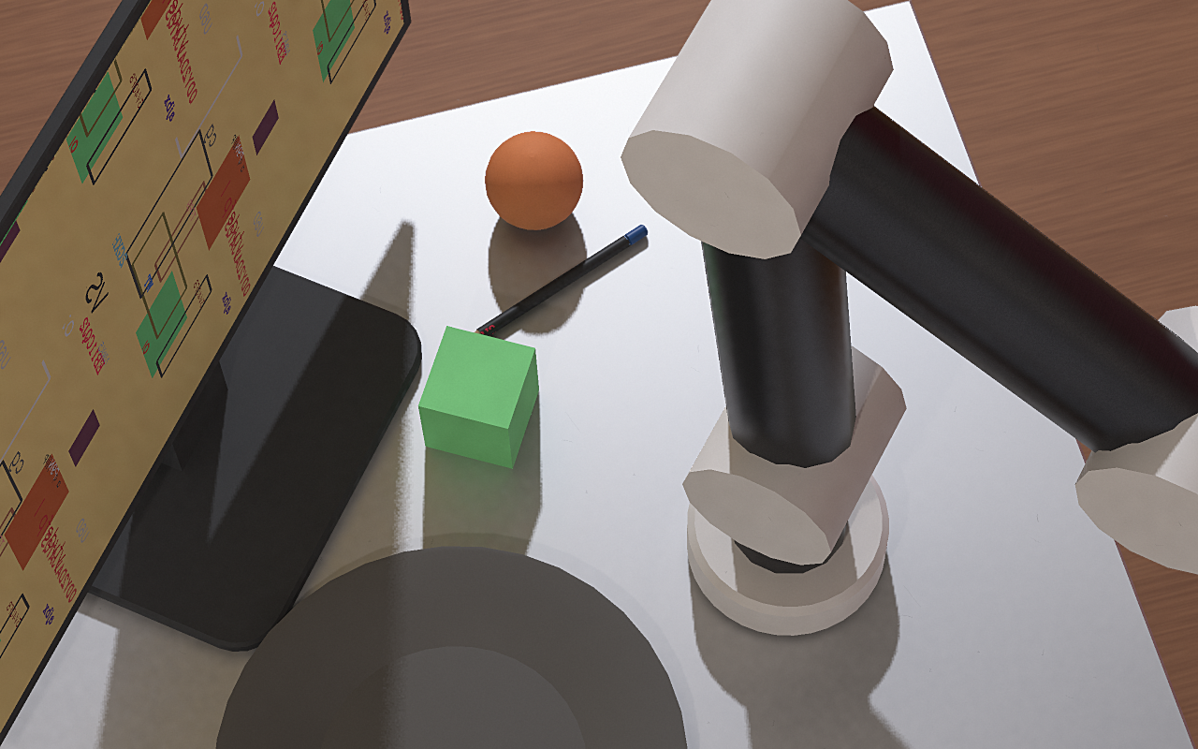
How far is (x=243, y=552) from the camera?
1.562m

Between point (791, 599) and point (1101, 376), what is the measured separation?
1.081 feet

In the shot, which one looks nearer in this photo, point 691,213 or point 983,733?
point 691,213

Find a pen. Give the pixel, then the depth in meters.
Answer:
[562, 281], 1.637 meters

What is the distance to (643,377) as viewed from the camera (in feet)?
5.302

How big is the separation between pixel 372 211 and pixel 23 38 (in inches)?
41.83

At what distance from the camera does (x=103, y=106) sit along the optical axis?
4.183 ft

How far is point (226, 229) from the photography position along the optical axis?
1481mm

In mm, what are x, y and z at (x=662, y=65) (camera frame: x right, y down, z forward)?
(38, -185, 1710)

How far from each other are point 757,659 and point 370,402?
26.2 centimetres

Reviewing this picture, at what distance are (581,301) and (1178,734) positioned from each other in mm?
413

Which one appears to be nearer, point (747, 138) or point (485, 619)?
point (747, 138)

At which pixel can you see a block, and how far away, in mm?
(479, 397), 1555 mm

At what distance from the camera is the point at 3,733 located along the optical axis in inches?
56.94

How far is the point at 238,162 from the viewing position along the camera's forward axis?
146.0 centimetres

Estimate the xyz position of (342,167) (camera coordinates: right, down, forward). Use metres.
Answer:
(-0.151, -0.122, 1.683)

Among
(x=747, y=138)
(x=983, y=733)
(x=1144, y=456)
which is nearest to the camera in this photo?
(x=747, y=138)

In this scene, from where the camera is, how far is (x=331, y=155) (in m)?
1.596

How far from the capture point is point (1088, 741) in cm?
151.3
